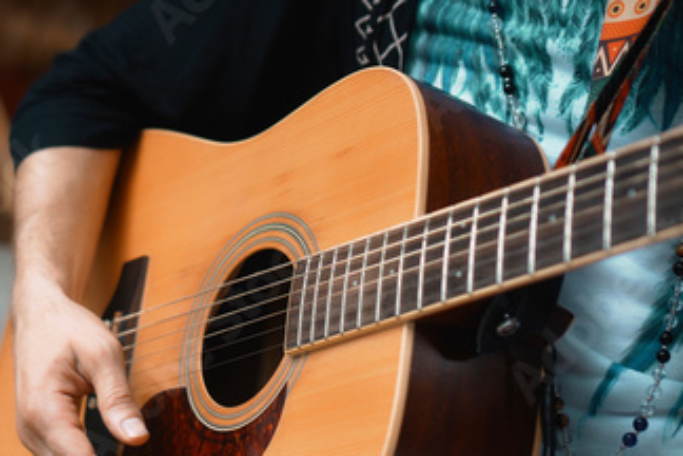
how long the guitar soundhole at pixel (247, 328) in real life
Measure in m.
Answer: ~0.101 m.
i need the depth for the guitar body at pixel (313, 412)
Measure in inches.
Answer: ~29.7 in.
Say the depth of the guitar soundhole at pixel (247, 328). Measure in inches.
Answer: ~33.8 in.
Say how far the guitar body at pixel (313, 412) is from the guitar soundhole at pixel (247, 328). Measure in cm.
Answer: ~11.8 cm.
